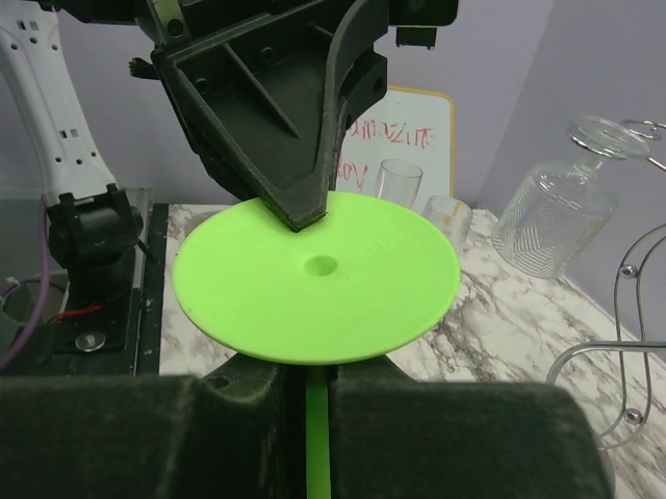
point-to-point distance the surface at (x=194, y=227)–the surface at (x=104, y=305) - 16.9 centimetres
estimated 3D distance, the surface at (x=121, y=68) to the surface at (x=428, y=288) - 71.8 centimetres
depth order the surface at (x=428, y=288) vs the surface at (x=104, y=305) - farther - the surface at (x=104, y=305)
measured depth of the surface at (x=390, y=267) - 10.4 centimetres
more distant of the surface at (x=121, y=68) / the surface at (x=199, y=314) - the surface at (x=121, y=68)
